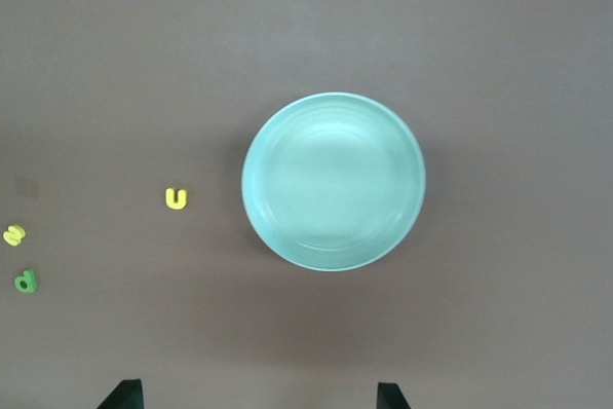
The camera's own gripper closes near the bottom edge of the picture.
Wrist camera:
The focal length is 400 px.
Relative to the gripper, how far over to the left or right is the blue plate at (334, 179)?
It's 6.4 centimeters right.
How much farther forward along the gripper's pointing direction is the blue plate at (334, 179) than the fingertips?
30.4 centimeters from the fingertips.
